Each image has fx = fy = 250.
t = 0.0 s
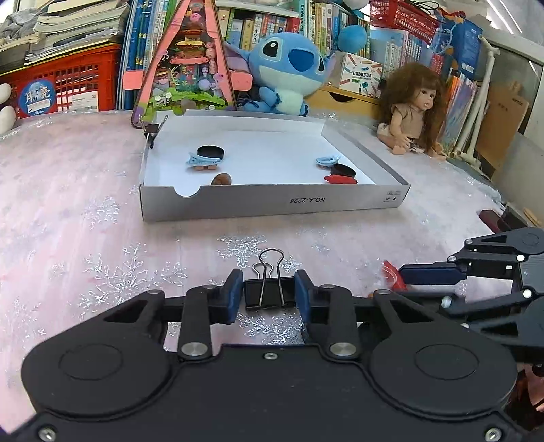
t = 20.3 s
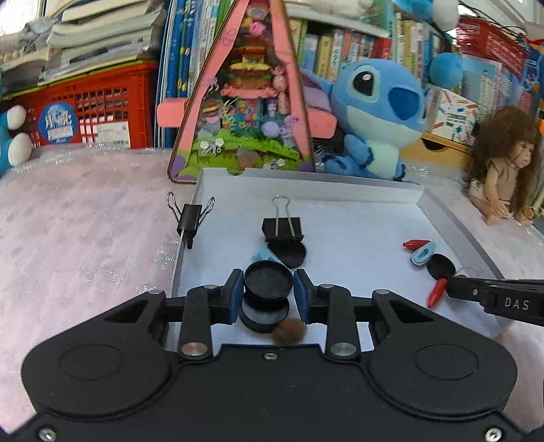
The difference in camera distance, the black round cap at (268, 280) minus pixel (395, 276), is -1.8in.
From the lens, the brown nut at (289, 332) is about 5.6in away.
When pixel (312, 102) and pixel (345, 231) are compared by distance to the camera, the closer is pixel (345, 231).
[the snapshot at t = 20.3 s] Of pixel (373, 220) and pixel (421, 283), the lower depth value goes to pixel (421, 283).
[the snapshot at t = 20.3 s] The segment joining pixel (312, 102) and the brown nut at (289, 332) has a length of 11.3in.
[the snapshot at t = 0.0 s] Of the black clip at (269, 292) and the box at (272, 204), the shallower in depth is the black clip.
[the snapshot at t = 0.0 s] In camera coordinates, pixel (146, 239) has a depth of 7.1in.
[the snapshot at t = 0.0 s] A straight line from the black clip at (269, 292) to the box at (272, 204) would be 3.6in long.
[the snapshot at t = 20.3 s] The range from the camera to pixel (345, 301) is 3.4in.
